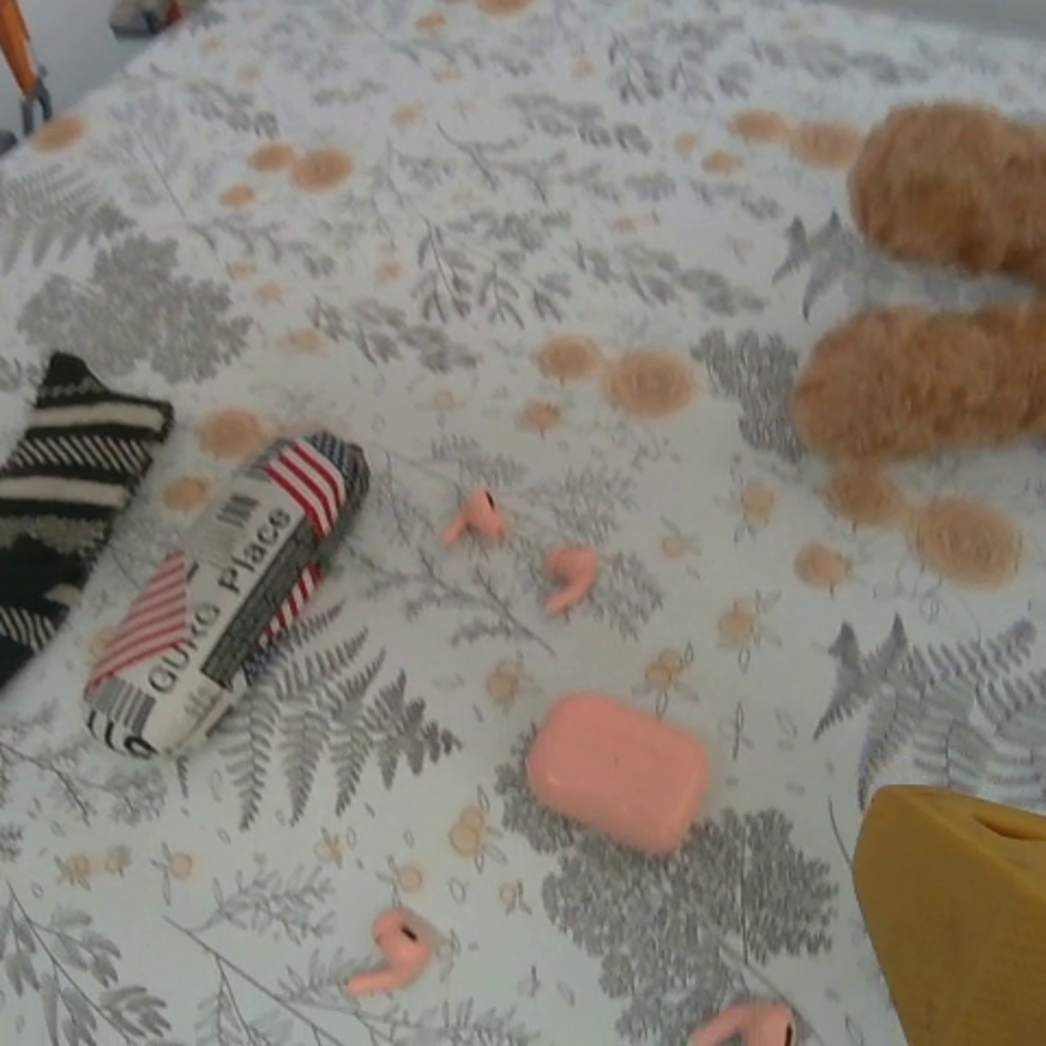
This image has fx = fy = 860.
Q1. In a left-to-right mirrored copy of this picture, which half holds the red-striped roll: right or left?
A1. Right

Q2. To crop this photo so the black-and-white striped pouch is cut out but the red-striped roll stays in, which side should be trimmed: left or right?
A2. Left

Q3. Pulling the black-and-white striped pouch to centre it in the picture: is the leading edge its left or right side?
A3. Right

